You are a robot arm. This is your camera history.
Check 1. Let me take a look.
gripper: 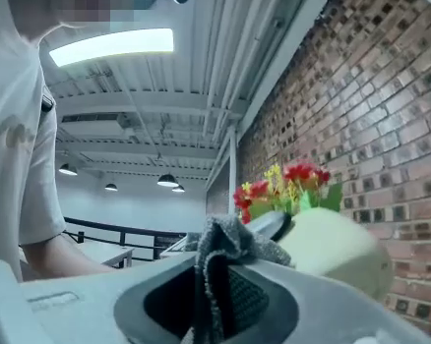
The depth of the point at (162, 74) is 1.78 m.
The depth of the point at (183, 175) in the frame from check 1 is 4.55 m.
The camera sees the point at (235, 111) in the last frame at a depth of 2.09 m.
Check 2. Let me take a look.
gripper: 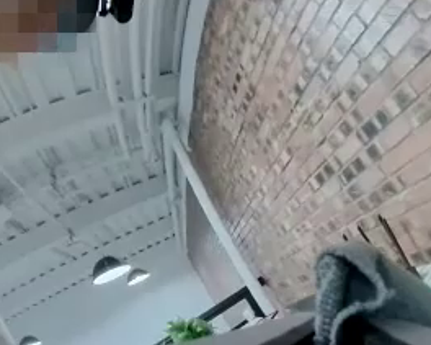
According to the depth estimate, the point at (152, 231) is 4.89 m from the camera.
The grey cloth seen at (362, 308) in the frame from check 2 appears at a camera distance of 0.07 m.
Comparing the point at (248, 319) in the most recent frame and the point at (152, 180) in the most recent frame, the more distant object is the point at (152, 180) in the most recent frame.
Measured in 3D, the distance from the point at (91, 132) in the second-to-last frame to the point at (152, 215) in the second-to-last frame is 2.83 m.
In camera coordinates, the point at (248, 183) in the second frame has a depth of 1.52 m.
